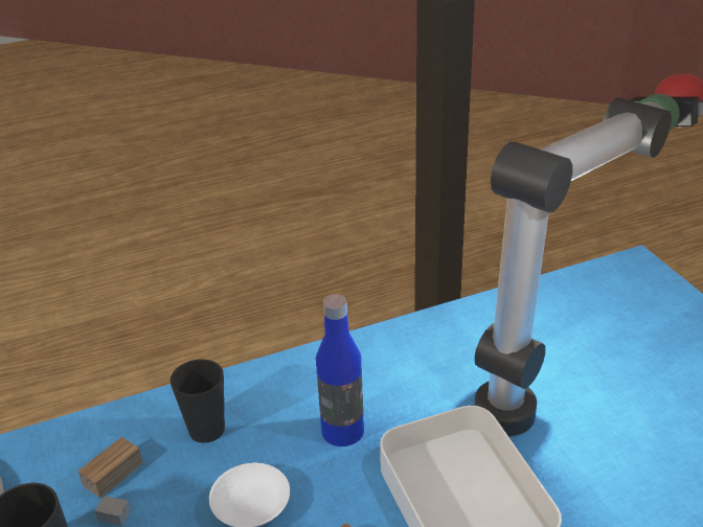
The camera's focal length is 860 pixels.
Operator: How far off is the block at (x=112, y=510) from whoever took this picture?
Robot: About 1.091 m
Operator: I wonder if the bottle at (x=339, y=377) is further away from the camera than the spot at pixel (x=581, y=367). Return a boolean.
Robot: False
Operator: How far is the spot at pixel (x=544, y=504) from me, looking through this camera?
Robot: About 1.063 m
